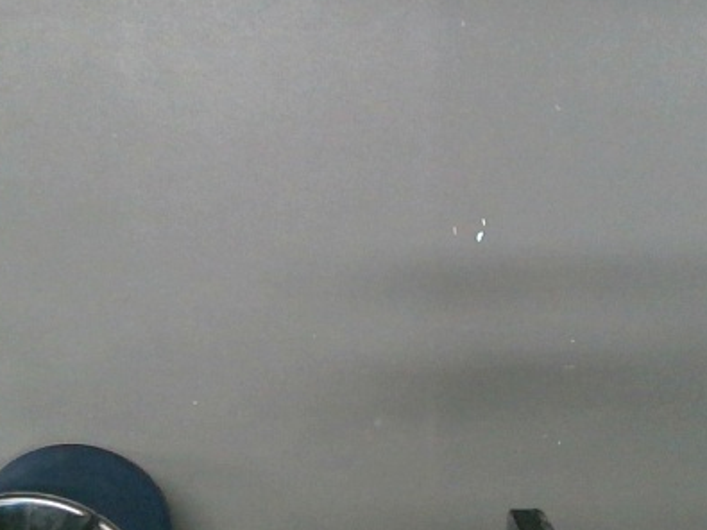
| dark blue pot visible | Yep. |
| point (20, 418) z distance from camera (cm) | 54.3 |
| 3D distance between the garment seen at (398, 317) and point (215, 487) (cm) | No garment visible. |
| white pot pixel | No white pot visible. |
